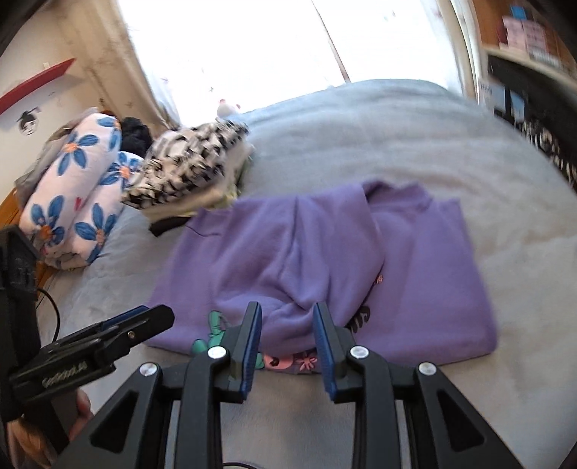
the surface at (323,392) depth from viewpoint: 0.197 m
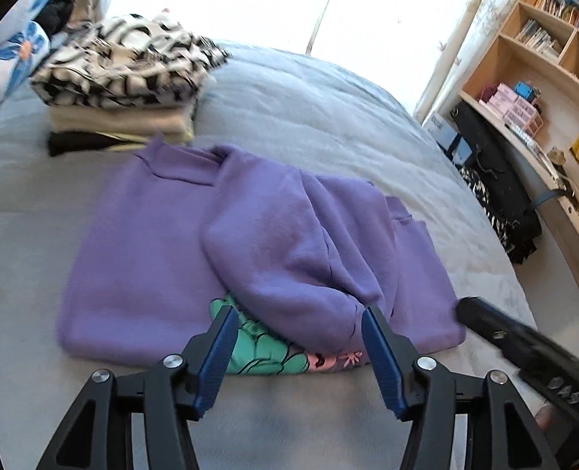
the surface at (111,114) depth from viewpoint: 0.290 m
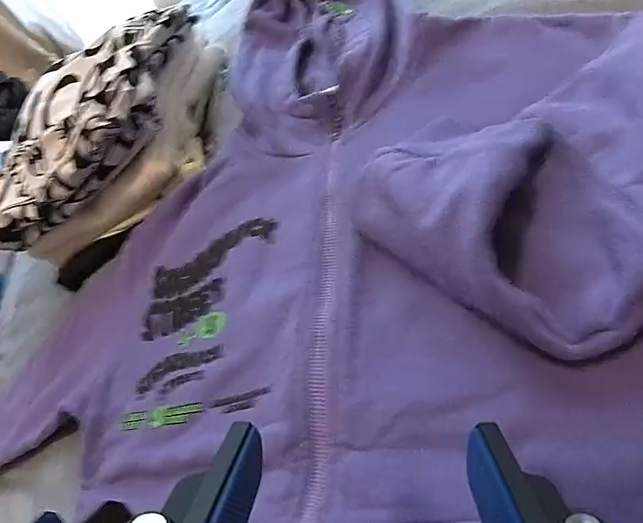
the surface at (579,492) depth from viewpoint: 0.141 m
